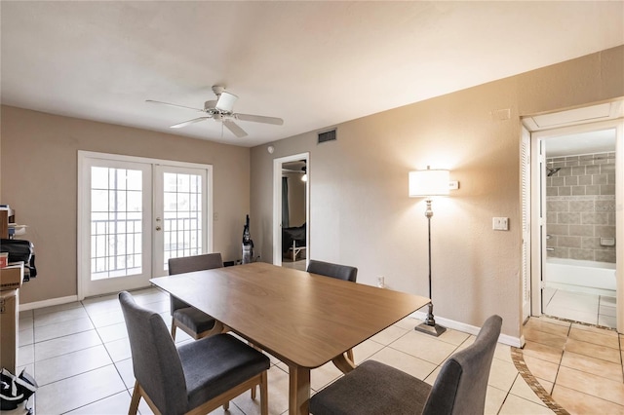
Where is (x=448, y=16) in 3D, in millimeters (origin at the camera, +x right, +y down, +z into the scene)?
(847, -1193, 1762)

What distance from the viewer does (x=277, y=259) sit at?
5.13 metres

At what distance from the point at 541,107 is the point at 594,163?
339cm

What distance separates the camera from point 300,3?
1658 mm

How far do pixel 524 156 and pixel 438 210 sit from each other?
0.95 meters

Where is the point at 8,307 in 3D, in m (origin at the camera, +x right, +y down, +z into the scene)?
(-1.87, 0.62, 1.74)

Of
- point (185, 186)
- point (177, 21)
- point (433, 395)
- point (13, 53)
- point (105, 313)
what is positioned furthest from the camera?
point (185, 186)

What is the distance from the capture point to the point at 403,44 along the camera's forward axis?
2.05m

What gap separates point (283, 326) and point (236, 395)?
0.49m

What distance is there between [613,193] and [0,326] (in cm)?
725

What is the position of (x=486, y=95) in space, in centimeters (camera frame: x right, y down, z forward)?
(166, -107, 271)

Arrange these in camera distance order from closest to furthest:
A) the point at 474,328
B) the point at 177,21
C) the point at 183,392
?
the point at 183,392
the point at 177,21
the point at 474,328

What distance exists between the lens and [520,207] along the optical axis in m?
2.55

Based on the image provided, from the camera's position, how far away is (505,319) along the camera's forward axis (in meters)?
2.62

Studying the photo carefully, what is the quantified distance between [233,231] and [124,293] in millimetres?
4082

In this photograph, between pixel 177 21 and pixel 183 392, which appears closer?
pixel 183 392

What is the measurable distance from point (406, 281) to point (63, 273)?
4.32 m

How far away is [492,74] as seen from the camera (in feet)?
8.31

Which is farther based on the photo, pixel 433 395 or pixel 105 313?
pixel 105 313

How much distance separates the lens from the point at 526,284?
307cm

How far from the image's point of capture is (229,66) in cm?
239

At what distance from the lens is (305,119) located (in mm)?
3842

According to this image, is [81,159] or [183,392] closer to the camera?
[183,392]
